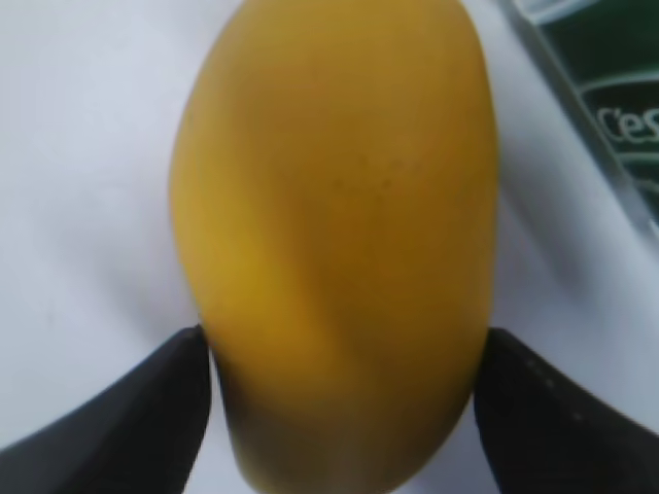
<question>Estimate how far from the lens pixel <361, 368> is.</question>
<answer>0.092 m</answer>
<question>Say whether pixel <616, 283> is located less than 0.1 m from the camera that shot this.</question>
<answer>No</answer>
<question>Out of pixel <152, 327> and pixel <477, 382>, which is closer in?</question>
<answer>Pixel <477, 382></answer>
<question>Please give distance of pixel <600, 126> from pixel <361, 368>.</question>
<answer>0.070 m</answer>
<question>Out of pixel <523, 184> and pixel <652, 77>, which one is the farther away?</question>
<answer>Pixel <523, 184></answer>
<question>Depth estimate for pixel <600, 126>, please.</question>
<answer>0.105 m</answer>
